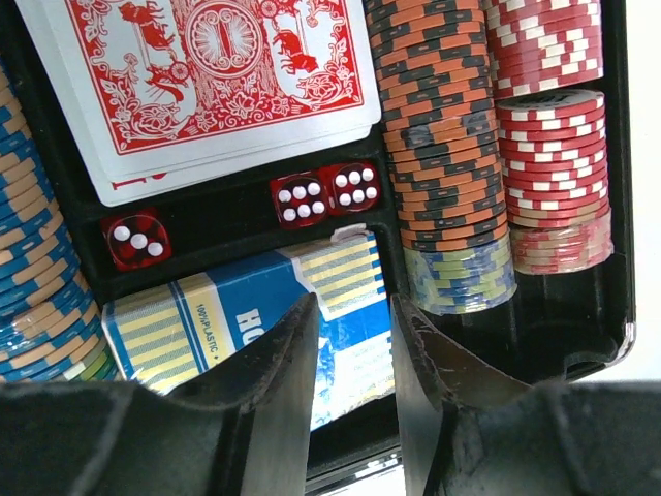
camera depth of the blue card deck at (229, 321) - 15.1 centimetres
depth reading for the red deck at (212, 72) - 13.5 centimetres
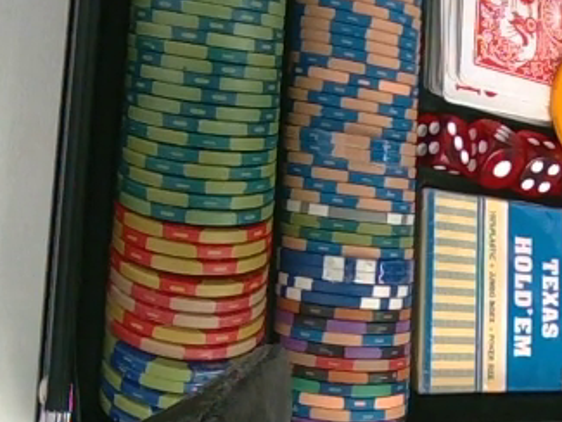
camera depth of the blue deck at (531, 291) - 24.3 centimetres
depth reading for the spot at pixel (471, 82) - 24.4 centimetres
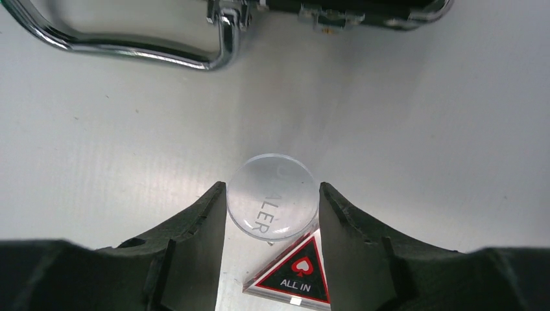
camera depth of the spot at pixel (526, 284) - 3.1 centimetres
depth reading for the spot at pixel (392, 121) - 16.5 centimetres
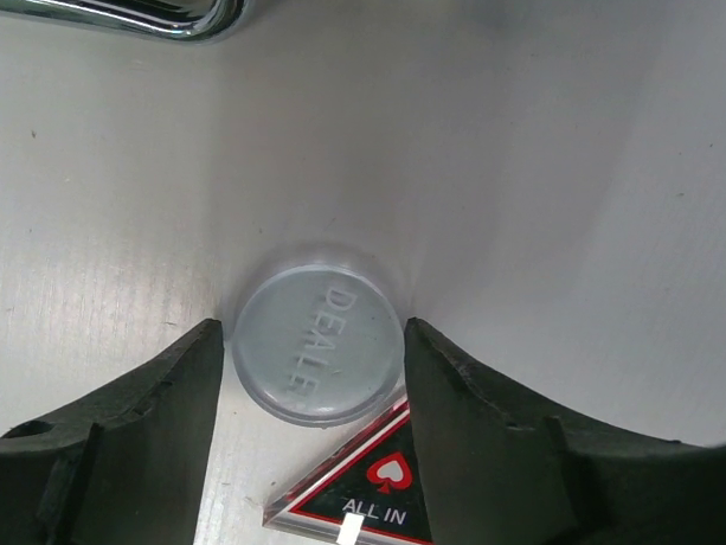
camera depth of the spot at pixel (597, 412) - 16.5 centimetres
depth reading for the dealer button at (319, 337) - 15.0 centimetres
